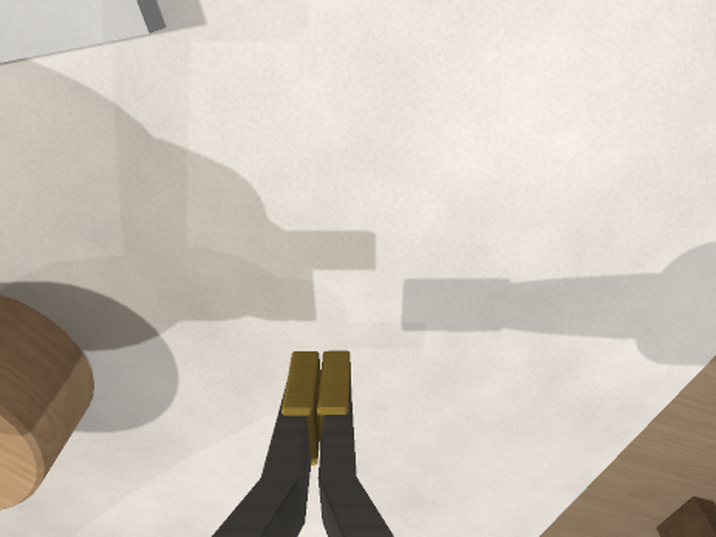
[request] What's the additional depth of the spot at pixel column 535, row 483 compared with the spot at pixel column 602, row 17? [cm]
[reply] about 7.9 centimeters
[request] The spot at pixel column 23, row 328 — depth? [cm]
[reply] about 13.1 centimeters
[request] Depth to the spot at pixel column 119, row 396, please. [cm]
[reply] about 15.5 centimeters
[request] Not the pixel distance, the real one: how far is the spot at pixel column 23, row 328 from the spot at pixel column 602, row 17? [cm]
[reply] about 15.2 centimeters
